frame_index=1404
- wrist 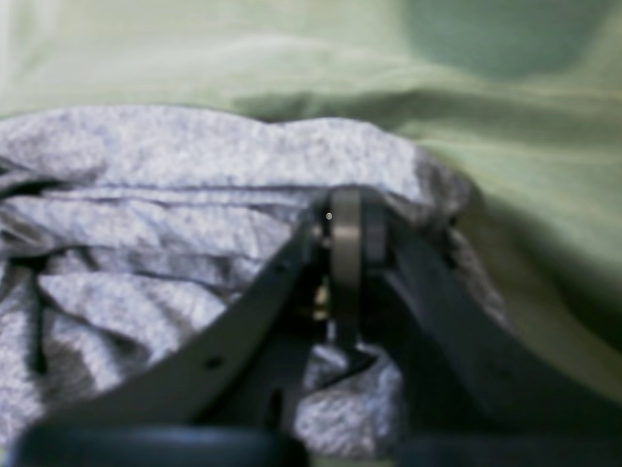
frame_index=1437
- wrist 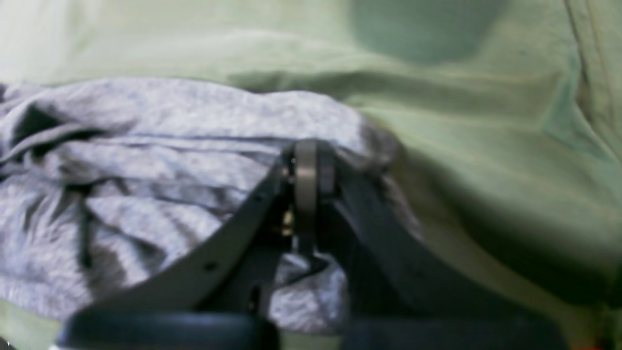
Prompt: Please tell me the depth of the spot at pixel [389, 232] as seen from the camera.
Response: 71 mm

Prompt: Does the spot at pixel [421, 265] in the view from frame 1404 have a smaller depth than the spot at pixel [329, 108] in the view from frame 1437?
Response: yes

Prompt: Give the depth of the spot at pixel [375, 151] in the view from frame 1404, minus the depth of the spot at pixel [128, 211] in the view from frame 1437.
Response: -37 mm

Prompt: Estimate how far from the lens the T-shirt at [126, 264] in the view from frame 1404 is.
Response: 156 mm

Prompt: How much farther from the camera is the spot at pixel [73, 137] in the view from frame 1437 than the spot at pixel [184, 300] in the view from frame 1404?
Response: 25 mm

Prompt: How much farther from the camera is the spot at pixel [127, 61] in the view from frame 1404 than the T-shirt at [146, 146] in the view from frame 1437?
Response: 47 mm

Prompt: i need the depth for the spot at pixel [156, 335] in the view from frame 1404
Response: 139 mm

